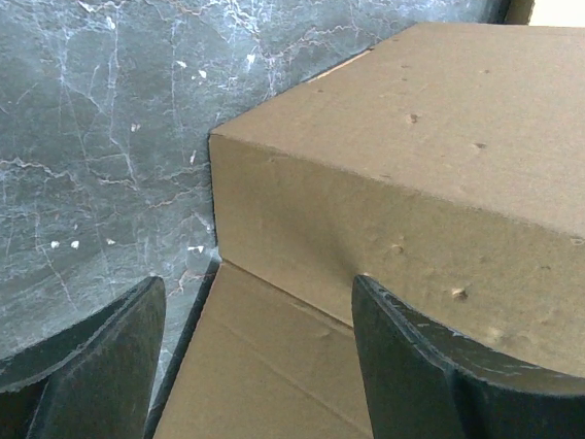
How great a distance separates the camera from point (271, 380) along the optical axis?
0.18m

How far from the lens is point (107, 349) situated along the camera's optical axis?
91mm

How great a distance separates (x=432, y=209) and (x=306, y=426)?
9.4cm

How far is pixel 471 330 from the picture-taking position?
0.14m

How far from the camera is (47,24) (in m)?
0.12

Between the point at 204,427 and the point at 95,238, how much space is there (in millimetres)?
96

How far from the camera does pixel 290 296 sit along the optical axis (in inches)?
7.24

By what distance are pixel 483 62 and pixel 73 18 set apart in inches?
6.90

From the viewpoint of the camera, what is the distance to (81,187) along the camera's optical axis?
0.14 m

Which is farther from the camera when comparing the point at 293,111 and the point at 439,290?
the point at 293,111

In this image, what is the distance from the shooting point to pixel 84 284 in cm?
15.5

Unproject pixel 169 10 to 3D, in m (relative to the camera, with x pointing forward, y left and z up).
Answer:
(0.146, 0.041, 0.069)

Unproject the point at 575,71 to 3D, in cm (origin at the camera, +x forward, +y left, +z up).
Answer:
(19.1, -11.6, 6.1)

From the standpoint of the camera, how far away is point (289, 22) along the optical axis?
19.4 cm

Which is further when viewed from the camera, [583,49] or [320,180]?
[583,49]

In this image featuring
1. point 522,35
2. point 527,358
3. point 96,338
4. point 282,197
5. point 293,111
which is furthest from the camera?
point 522,35

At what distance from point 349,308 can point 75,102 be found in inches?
4.54

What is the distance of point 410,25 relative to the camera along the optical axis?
0.919 feet

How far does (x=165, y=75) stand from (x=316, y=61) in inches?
3.51

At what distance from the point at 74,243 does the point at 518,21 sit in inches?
15.52

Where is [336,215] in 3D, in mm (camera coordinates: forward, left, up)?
(153, -14, 1)

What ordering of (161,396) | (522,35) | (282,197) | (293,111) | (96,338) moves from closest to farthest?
1. (96,338)
2. (282,197)
3. (293,111)
4. (161,396)
5. (522,35)

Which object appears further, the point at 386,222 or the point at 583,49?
the point at 583,49
